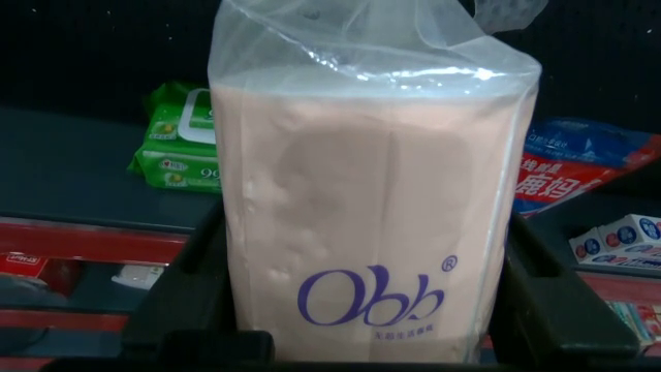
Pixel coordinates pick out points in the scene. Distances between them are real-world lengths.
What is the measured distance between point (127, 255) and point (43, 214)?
87mm

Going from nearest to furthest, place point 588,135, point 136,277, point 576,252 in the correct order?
1. point 588,135
2. point 576,252
3. point 136,277

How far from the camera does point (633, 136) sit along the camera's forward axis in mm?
313

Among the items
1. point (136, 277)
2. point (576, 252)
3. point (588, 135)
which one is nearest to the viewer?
point (588, 135)

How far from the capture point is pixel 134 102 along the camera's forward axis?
0.401m

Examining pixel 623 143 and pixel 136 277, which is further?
pixel 136 277

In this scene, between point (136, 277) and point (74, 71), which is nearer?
point (74, 71)

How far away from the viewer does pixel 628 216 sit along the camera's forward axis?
0.402 m

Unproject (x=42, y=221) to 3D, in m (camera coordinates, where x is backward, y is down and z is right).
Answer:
(-0.335, 0.036, -0.283)

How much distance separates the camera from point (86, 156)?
0.382 m

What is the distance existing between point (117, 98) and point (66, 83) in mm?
51

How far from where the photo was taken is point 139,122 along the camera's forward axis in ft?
1.380

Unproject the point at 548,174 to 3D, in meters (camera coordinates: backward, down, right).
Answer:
(-0.359, -0.012, 0.238)

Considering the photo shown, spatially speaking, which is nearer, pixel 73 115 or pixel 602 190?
pixel 73 115

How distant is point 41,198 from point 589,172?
577 millimetres

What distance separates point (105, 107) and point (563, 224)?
63.7 cm

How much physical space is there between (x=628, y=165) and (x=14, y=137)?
66.5cm

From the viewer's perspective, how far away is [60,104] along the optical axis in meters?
0.400

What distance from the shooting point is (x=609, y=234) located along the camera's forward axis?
16.61 inches

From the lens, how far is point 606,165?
13.74 inches

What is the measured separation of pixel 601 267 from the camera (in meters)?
0.456

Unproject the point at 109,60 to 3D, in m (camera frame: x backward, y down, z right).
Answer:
(-0.360, -0.134, -0.233)

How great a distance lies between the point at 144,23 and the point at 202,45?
56mm
